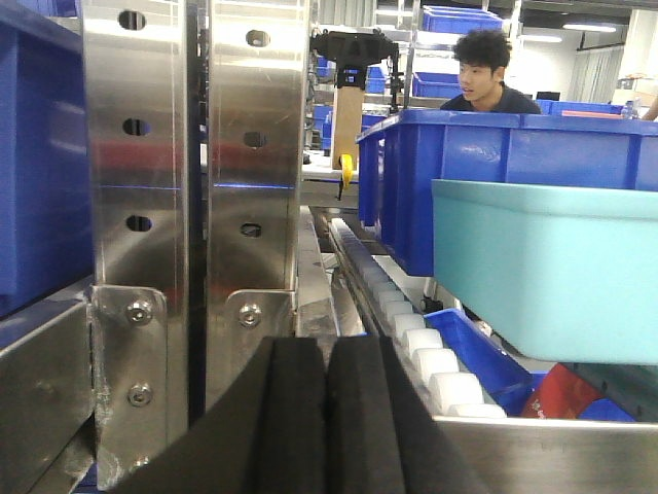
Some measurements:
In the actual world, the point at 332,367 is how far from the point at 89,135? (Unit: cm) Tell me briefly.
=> A string stretched from the point at 332,367 to the point at 89,135 would measure 20.4cm.
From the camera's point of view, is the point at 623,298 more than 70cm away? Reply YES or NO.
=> NO
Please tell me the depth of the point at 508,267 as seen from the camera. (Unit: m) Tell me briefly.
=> Relative to the camera, the point at 508,267 sits at a depth of 0.347m.
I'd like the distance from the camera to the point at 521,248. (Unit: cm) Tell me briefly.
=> The point at 521,248 sits 32.7cm from the camera.
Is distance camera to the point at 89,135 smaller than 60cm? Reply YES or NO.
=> YES
